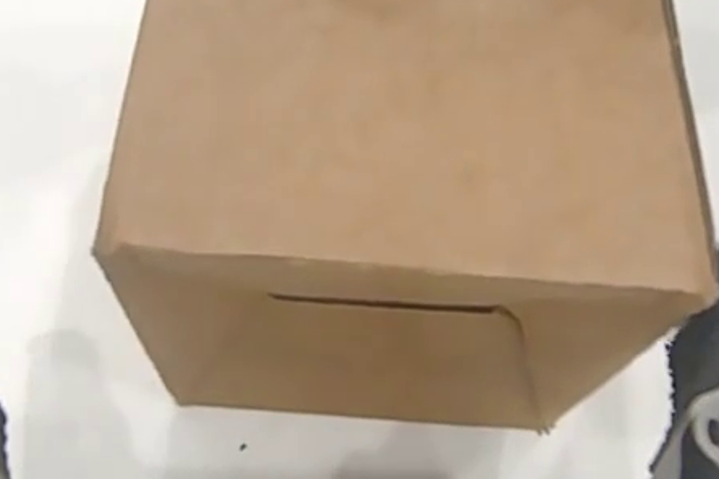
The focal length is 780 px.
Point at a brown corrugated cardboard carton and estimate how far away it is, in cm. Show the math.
Pixel: (405, 175)
Edge pixels: (129, 86), (694, 131)
Size in pixels = sqrt((694 - 129)^2 + (131 - 86)^2) = 567 px
Actual size ≈ 7.5 cm
Depth = focal length * actual size / size in pixels = 780 * 7.5 / 567 = 10.3 cm
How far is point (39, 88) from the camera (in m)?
0.206
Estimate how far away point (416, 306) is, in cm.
10.7
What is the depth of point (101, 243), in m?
0.097
